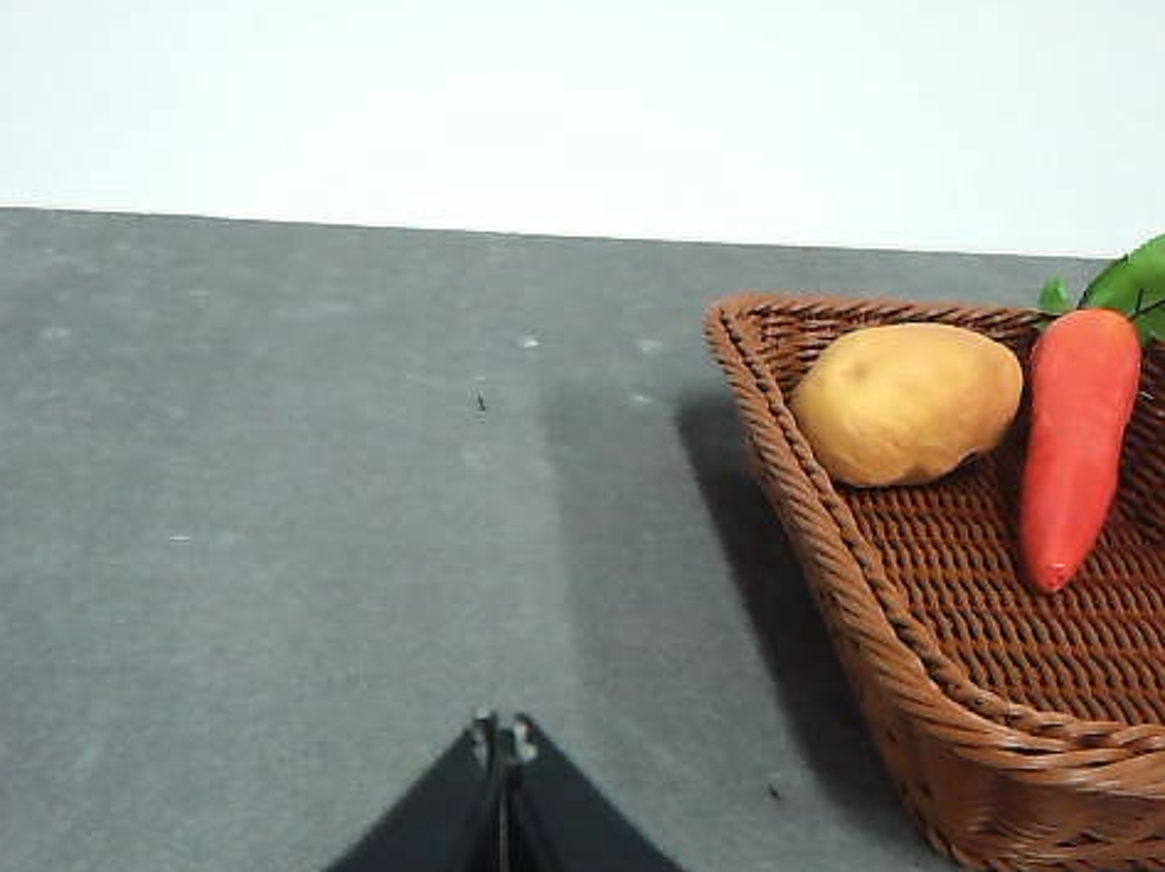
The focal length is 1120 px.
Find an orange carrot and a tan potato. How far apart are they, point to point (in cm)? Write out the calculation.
Orange carrot: at (1072, 439), depth ≈ 40.5 cm
Tan potato: at (907, 402), depth ≈ 40.8 cm
Gap across the image ≈ 6.0 cm
Depth gap = 40.8 - 40.5 = 0.3 cm
Total distance = √(gap across the image² + depth gap²) = √(6.0² + 0.3²) = 6.0 cm
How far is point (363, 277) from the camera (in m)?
0.655
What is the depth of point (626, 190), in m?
0.743
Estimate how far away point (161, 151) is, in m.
0.708
